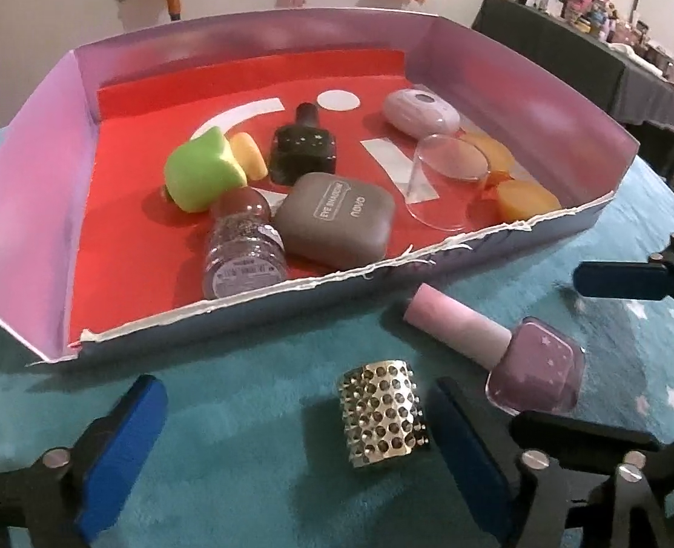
The surface at <14, 49> sits 66.3 cm from the camera.
The direct distance between the surface at <153, 373> and the surface at <571, 94> works out to 28.3 cm.
The range from the camera to the surface at <153, 373> is 12.2 cm.
